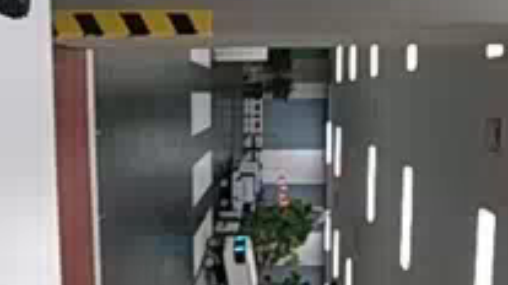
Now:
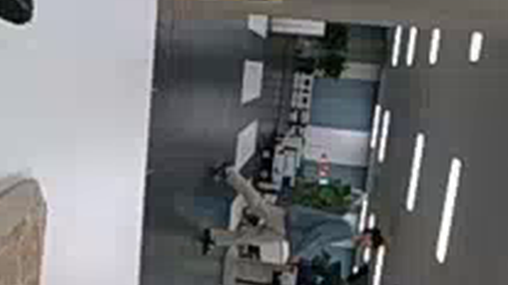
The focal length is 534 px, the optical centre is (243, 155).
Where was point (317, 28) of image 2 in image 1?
[261, 53]
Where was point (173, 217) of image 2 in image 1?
[135, 258]
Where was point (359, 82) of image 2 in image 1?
[308, 101]
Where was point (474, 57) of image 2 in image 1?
[412, 67]
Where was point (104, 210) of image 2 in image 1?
[7, 275]
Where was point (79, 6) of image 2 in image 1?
out of view
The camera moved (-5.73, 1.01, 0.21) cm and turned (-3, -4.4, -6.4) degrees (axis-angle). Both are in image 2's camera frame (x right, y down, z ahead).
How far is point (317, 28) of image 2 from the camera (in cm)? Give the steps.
Match in image 1: (261, 53)
Lens distortion: small
Without the rotation = (261, 53) rotated by (3, 4.4, 6.4) degrees = (316, 28)
Disparity in x = 316 − 317 = -1 px, too small to triangulate
Depth by eye ≈ 926.8 cm
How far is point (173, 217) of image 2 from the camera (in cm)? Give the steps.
Match in image 1: (135, 258)
Lens distortion: small
Without the rotation = (135, 258) rotated by (3, 4.4, 6.4) degrees = (169, 218)
Disparity in x = 169 − 173 = -4 px, too small to triangulate
Depth by eye ≈ 416.2 cm
